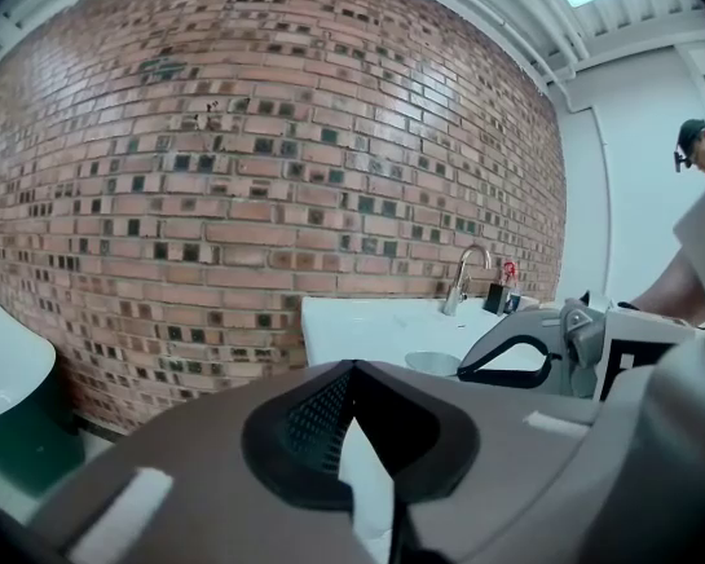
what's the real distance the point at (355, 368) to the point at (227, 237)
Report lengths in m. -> 0.503 m
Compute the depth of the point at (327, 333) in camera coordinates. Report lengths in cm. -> 44.2 cm
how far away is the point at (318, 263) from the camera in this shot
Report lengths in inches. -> 21.3 in
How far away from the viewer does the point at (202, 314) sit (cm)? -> 47.1 cm
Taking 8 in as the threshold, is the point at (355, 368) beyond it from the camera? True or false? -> false
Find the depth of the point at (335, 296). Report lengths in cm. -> 58.0 cm
